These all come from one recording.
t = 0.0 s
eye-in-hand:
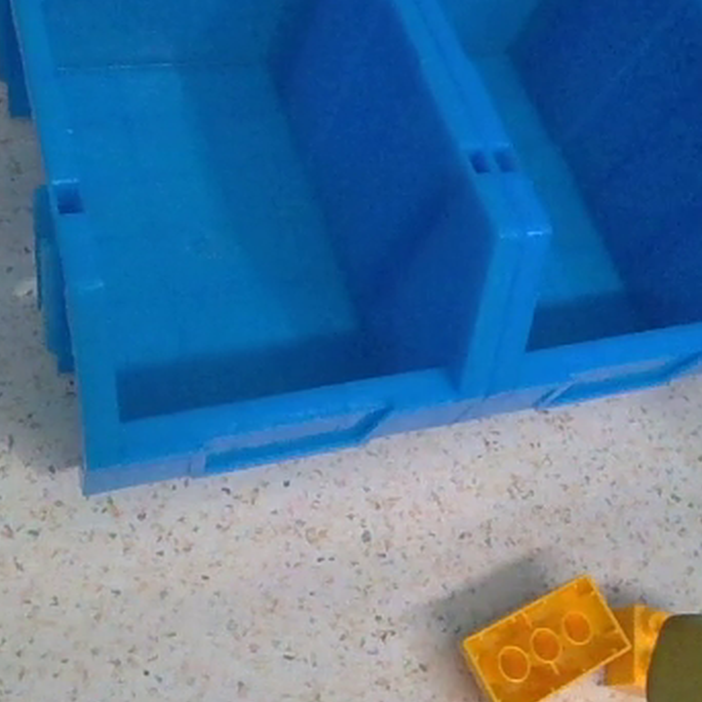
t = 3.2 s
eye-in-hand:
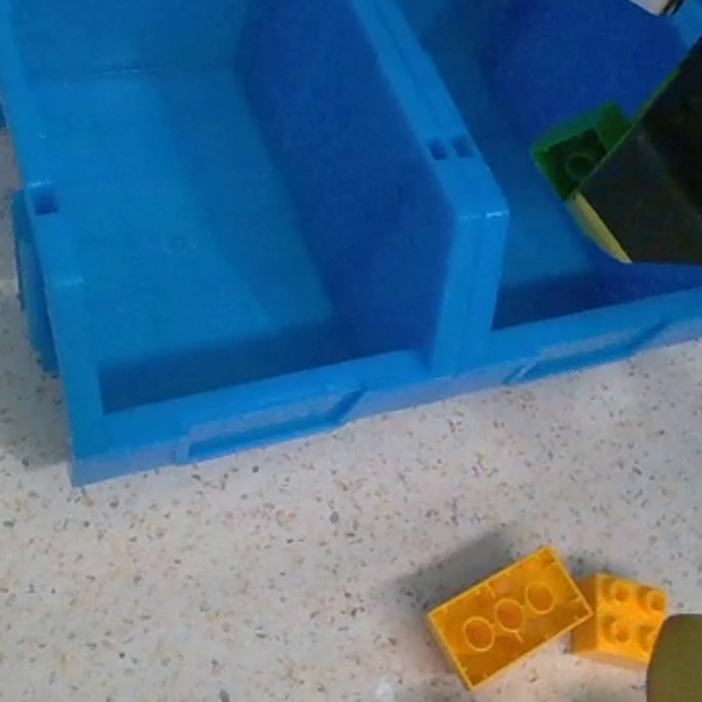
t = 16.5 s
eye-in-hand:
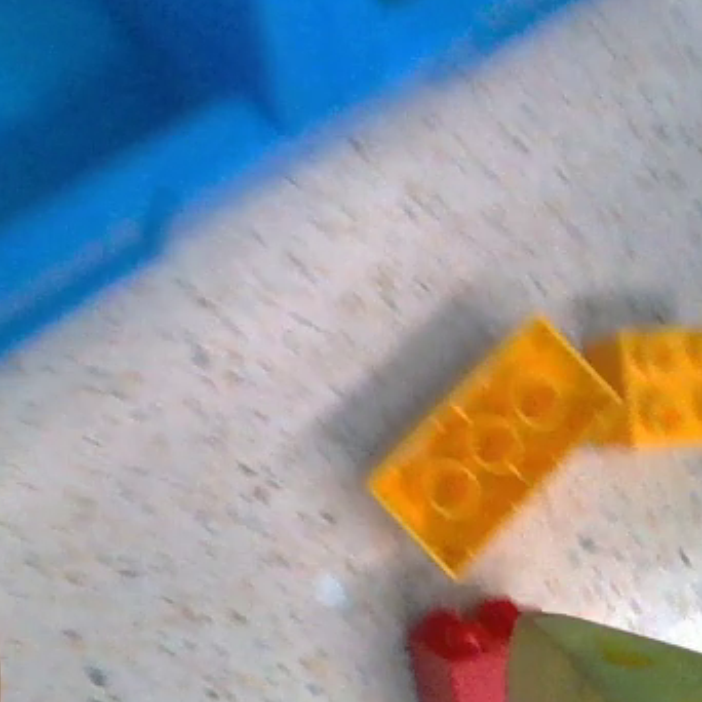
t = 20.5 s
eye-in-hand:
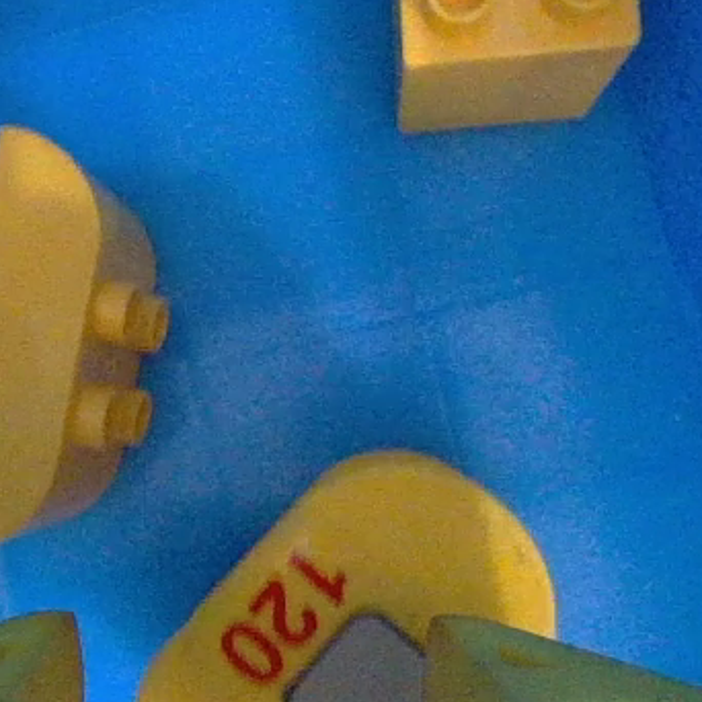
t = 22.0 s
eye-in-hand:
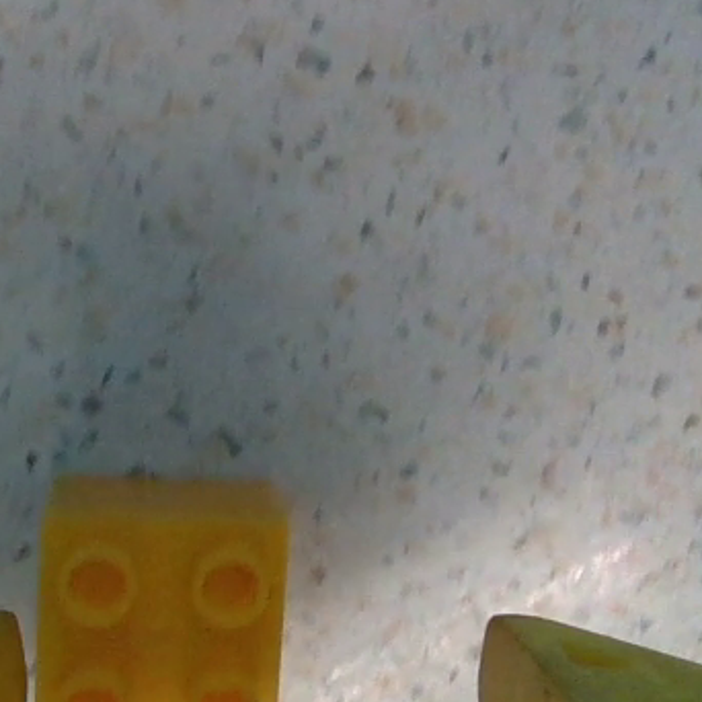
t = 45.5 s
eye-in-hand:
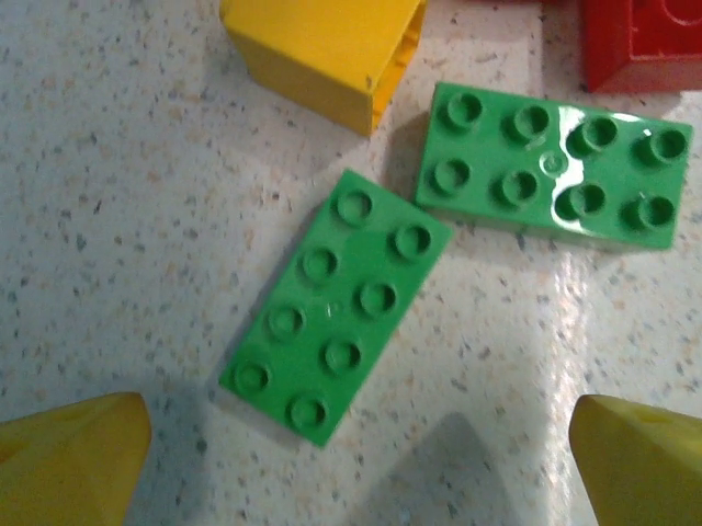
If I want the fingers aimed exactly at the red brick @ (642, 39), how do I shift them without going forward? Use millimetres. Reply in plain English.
In the plane at right angles to the fingers, the tool must move to align with the red brick @ (642, 39) by 67 mm to the right and 75 mm up.
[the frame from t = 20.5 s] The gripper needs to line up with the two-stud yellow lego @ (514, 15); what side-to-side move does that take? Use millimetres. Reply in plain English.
Measured left/right from the fingertips, the two-stud yellow lego @ (514, 15) sits 36 mm to the right.
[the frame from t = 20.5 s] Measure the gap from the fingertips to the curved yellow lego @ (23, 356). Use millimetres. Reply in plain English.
The distance separating the curved yellow lego @ (23, 356) from the fingertips is 53 mm.
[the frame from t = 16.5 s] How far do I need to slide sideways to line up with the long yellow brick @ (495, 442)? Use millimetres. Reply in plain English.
Relative to the jaws, the side-to-side position of the long yellow brick @ (495, 442) is 62 mm to the right.
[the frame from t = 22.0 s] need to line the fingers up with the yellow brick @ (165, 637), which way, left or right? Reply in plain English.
For alignment with the yellow brick @ (165, 637), the direction of travel is left.
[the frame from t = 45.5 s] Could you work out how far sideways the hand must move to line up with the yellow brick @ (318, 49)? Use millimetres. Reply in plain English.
The side offset from the fingertips to the yellow brick @ (318, 49) works out to 9 mm to the left.
